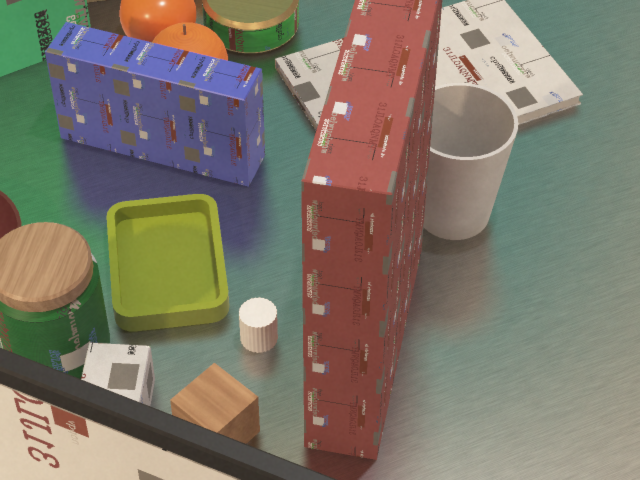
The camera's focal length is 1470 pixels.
| the cap breadth (centimetres) | 2.6 |
| camera depth of the cap (centimetres) | 105.2 |
| length (the cap) (centimetres) | 3.9 |
| lens-to-box at 365,220 distance (centimetres) | 83.0 |
